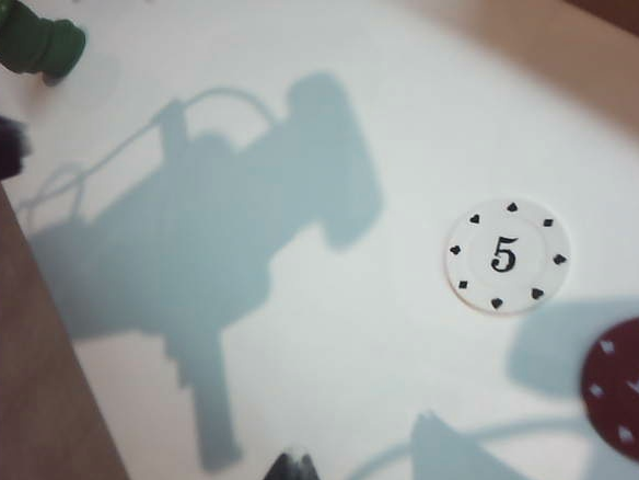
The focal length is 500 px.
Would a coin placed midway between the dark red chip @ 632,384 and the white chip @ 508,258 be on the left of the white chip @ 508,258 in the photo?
no
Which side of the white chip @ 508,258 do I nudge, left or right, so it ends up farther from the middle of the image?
left
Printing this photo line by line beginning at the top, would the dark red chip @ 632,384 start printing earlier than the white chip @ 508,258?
no
